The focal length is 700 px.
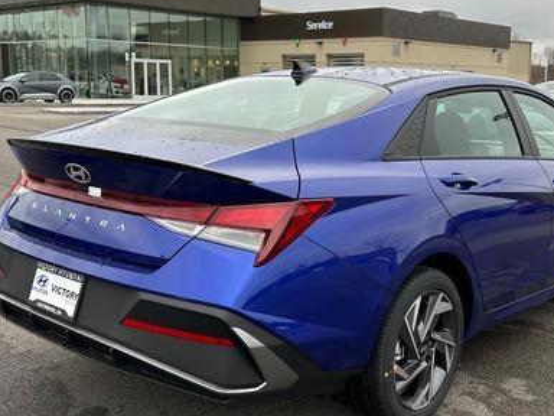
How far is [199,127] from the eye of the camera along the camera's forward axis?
3.24 meters

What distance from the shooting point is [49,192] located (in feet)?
10.1

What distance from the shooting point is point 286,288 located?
2.49 meters

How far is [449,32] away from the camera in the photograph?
49689 millimetres

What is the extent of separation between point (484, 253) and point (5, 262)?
2.22m

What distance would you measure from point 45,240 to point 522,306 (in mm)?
2515

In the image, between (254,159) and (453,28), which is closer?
(254,159)

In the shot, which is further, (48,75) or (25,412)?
(48,75)

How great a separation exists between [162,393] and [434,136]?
1.84m

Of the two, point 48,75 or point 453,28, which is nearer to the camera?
point 48,75

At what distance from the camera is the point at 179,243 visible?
2.55 meters

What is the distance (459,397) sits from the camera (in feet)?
11.4

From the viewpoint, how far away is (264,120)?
10.7 ft

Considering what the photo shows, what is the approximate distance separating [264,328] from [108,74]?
133ft

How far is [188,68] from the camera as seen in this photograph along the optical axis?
151 ft

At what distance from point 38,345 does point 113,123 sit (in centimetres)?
149

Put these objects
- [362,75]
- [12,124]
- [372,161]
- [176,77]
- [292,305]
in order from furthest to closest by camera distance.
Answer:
[176,77] → [12,124] → [362,75] → [372,161] → [292,305]

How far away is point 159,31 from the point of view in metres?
43.6

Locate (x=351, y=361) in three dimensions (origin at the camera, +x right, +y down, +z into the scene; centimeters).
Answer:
(29, 61, 277)

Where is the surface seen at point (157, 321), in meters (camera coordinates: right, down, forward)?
(-0.42, 0.41, 2.55)

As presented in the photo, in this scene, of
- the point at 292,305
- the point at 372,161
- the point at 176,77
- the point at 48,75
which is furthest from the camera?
the point at 176,77

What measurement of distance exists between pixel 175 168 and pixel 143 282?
43cm

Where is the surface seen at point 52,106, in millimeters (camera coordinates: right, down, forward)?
(-10218, -4657, 32690)
